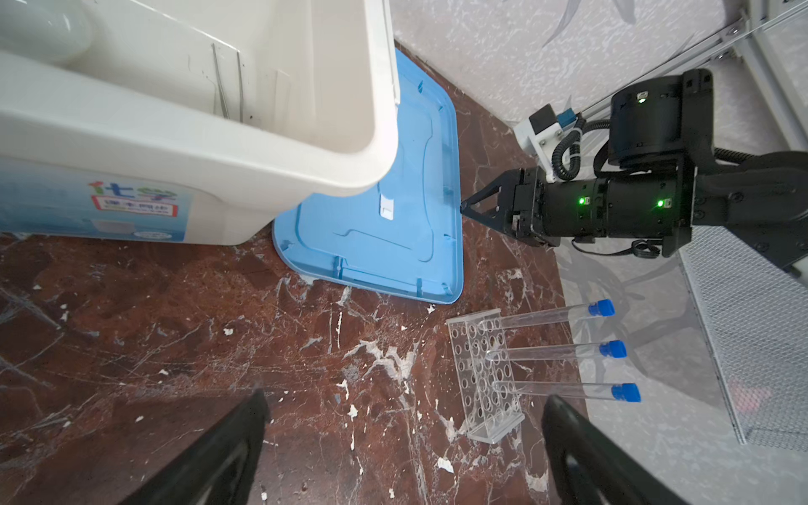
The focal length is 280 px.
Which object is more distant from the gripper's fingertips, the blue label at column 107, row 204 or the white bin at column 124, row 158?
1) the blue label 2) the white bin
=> 1
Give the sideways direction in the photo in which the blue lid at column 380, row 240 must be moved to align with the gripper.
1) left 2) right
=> 2
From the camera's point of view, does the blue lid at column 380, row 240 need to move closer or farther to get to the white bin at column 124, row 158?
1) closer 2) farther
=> 1
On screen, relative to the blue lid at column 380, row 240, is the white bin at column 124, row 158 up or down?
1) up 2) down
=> 1
